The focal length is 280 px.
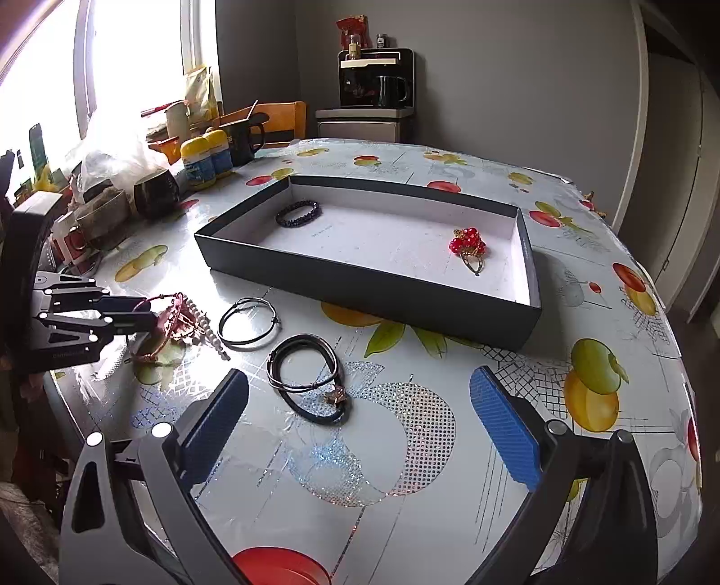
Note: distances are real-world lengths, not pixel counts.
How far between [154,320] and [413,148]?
656 millimetres

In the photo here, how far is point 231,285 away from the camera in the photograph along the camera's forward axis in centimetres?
23.4

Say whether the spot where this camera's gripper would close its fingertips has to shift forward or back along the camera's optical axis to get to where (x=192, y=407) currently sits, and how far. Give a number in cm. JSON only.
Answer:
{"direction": "back", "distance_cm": 5.3}

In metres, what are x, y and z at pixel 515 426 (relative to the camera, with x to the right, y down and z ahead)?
(0.050, 0.041, 0.070)

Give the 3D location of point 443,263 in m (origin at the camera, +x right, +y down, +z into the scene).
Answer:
(0.078, -0.029, 0.240)

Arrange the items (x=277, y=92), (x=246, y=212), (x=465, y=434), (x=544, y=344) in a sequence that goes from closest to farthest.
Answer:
(x=465, y=434) → (x=544, y=344) → (x=246, y=212) → (x=277, y=92)

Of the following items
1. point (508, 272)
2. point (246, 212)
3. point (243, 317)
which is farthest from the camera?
point (246, 212)

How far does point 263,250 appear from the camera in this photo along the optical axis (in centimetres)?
19.9

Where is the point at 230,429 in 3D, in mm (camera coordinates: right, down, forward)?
(-47, 50, 86)

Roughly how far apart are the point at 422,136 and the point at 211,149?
3.874 feet

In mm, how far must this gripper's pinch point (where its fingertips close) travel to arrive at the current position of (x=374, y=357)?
44

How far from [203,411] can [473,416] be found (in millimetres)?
135

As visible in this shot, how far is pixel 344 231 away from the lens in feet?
0.942

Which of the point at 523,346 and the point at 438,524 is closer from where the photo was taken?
the point at 438,524

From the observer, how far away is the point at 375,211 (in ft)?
1.058

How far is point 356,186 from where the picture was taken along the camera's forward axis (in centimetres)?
31.5

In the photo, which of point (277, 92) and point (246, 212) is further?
point (277, 92)

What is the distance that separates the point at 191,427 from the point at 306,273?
14.3cm

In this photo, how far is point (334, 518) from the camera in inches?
3.89

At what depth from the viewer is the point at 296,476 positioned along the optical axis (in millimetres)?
115

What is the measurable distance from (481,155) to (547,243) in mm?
1231

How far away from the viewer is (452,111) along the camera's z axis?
3.686 feet

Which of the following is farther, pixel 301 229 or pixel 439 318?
pixel 301 229

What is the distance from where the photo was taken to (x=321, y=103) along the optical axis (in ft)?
4.335

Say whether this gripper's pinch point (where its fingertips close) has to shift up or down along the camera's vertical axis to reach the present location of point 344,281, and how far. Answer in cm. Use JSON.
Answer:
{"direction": "up", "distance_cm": 4.6}

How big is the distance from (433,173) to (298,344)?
417 millimetres

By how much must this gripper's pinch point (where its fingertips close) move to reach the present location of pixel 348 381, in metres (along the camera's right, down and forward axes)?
(-0.006, 0.015, 0.030)
